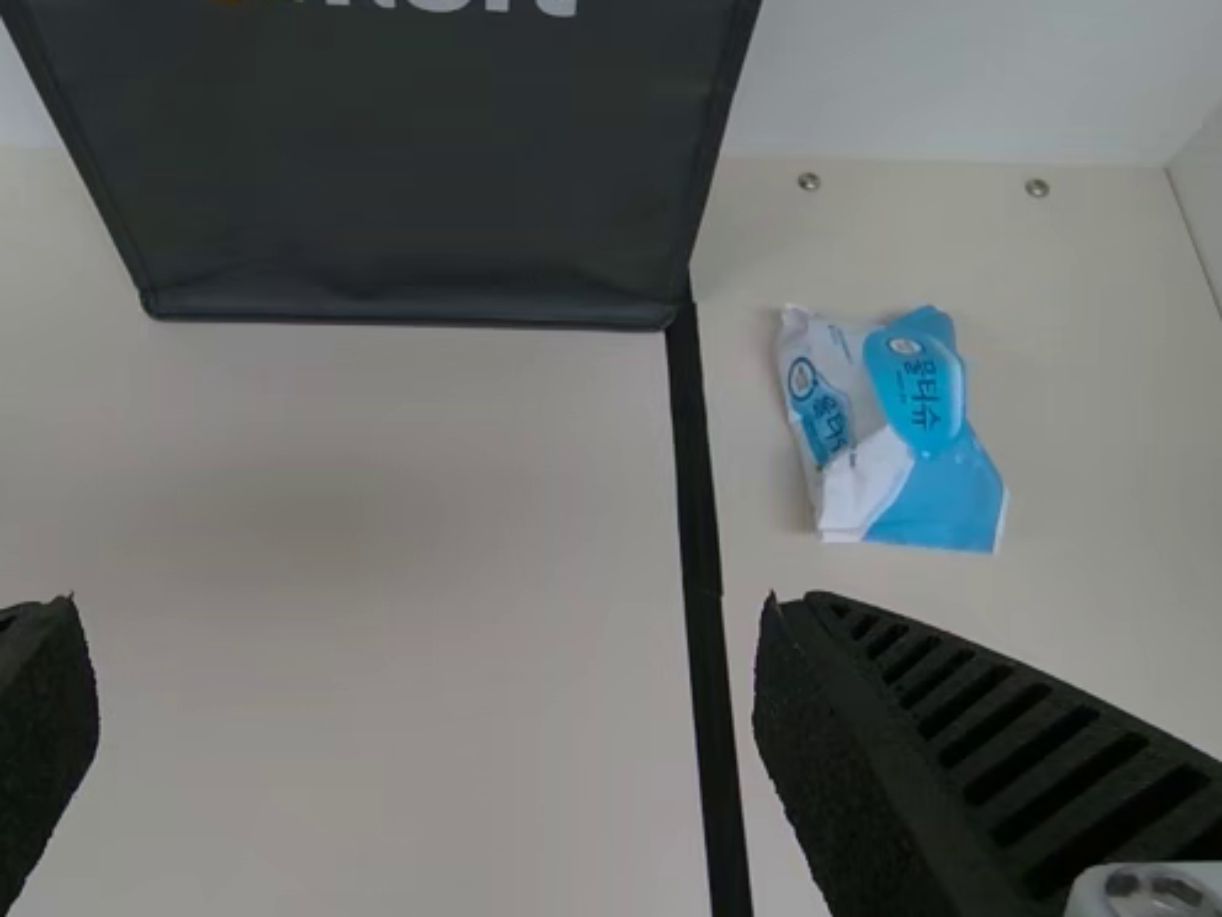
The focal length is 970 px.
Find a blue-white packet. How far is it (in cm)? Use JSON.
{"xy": [900, 474], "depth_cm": 45.1}
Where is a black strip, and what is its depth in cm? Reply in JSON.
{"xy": [686, 395], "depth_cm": 52.2}
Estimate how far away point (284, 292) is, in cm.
52.6
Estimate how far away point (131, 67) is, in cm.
39.9
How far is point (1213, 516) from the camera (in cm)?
49.4
